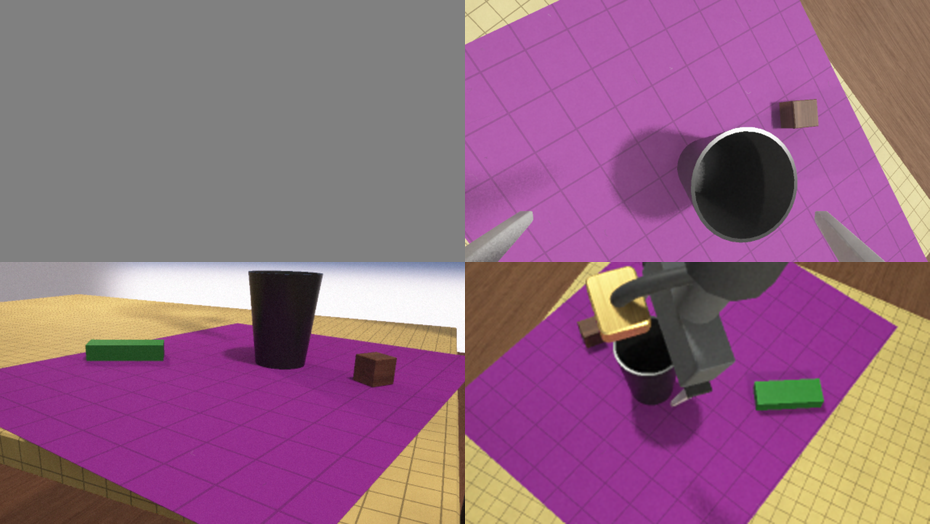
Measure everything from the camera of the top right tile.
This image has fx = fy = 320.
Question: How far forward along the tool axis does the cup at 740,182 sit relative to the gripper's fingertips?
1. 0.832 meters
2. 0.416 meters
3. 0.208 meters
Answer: 3

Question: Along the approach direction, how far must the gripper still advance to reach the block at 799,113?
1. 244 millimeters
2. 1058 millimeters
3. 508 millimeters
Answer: 1

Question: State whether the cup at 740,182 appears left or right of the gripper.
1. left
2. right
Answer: 2

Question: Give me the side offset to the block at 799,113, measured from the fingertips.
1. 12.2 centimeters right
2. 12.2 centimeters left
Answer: 1

